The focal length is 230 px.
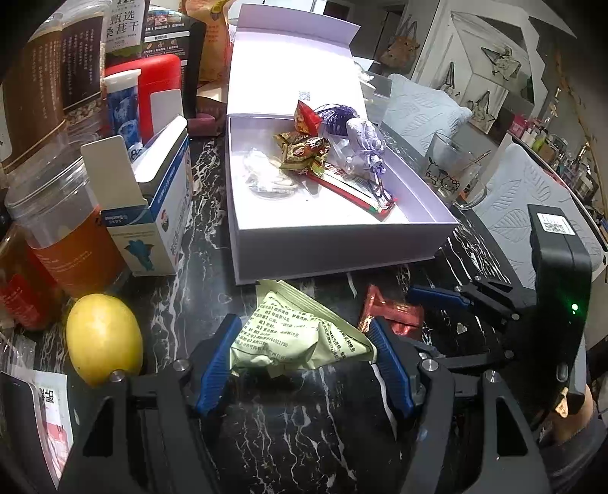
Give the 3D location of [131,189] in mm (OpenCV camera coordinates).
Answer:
(-97, -38, 102)

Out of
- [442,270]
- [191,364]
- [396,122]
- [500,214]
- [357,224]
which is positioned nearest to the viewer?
[191,364]

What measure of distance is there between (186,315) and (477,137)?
2.522 metres

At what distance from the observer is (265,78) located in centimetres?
27.1

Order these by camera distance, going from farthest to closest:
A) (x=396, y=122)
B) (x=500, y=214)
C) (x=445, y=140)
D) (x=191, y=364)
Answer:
(x=396, y=122), (x=500, y=214), (x=445, y=140), (x=191, y=364)

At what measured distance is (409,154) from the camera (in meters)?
0.489

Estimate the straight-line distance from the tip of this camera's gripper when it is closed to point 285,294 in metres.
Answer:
0.020

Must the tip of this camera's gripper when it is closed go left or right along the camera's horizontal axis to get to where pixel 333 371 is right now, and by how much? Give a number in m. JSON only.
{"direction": "right", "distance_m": 0.022}

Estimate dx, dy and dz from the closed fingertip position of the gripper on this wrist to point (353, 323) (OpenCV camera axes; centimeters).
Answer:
(4.1, 1.8, 4.8)

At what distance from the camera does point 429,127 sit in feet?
1.995

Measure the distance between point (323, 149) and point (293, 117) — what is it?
0.279 ft

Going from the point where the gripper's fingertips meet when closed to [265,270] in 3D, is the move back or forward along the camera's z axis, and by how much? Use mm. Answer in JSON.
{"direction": "forward", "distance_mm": 45}

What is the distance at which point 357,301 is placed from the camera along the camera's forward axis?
19.3 centimetres

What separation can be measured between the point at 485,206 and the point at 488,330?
1.700ft

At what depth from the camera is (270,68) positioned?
0.895ft

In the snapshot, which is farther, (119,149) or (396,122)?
(396,122)

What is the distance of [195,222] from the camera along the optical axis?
20.9cm

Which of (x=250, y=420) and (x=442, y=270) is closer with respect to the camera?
(x=250, y=420)

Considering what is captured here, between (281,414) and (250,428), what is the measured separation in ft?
0.074

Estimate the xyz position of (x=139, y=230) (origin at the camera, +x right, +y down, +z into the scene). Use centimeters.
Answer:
(-10.6, -1.8, 12.4)

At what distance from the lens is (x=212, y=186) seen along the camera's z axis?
9.83 inches

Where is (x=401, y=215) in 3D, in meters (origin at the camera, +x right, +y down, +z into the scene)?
(0.132, -0.056, 0.288)

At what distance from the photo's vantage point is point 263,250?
15.7 centimetres

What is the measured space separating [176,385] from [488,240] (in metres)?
0.474

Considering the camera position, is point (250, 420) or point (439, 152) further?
point (439, 152)

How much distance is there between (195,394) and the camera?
63 millimetres

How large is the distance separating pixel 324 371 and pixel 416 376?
3.62 inches
